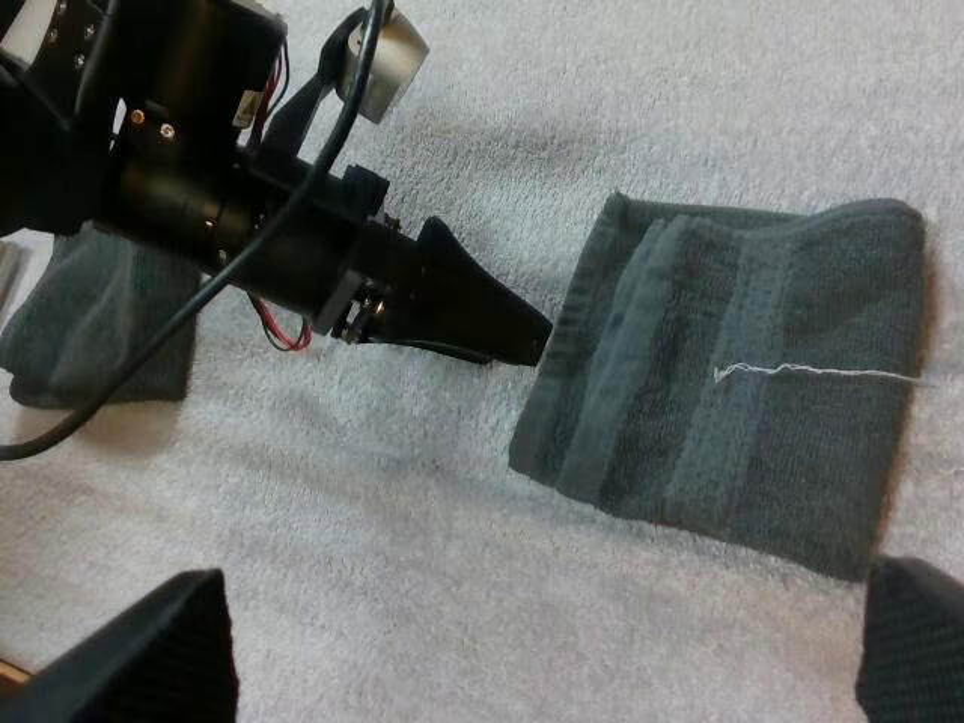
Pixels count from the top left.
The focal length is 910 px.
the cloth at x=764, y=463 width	0.145 m
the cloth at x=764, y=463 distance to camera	0.345 m
